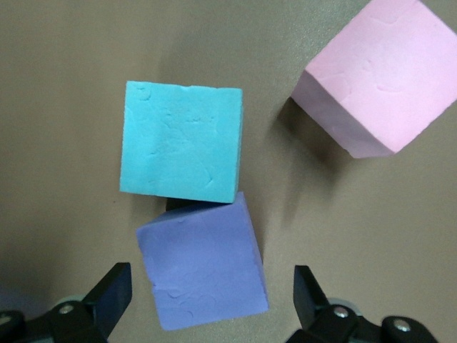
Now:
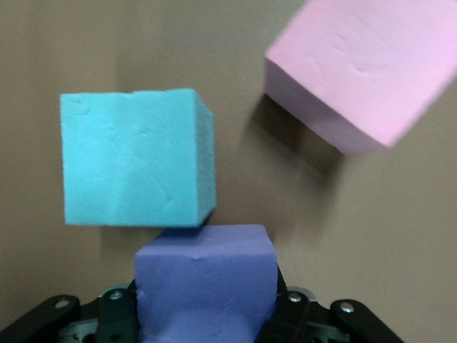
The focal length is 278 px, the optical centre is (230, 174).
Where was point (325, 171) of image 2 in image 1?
[335, 169]
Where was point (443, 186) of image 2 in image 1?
[432, 193]
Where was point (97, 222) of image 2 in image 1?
[147, 192]
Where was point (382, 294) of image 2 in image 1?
[371, 279]
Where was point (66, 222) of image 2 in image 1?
[120, 190]
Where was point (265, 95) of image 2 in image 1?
[290, 98]
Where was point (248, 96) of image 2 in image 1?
[275, 97]
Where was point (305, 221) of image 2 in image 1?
[313, 211]
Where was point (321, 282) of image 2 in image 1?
[321, 265]
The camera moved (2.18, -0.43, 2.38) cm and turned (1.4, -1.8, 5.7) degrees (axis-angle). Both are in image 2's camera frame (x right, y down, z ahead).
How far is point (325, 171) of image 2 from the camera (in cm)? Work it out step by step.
Same point in image 1: (335, 169)
Lens distortion: small
Corrected for the turn = (335, 169) rotated by (-1.4, 1.8, -5.7) degrees = (344, 165)
Parallax in x = 344 - 325 = 19 px
Pixels from centre = 344 - 230 = 114 px
Depth = (focal length · move right - pixels from centre · move ahead) / parallax = (278 · 2.18 - 114 · 2.38) / 19 = (606.04 - 271.32) / 19 = 334.72 / 19 = 17.6 cm
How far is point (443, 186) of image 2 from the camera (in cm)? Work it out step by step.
Same point in image 1: (432, 193)
Lens distortion: small
Corrected for the turn = (432, 193) rotated by (-1.4, 1.8, -5.7) degrees = (447, 179)
Parallax in y = 179 - 186 = -7 px, too small to triangulate
Depth by eye ≈ 16.6 cm
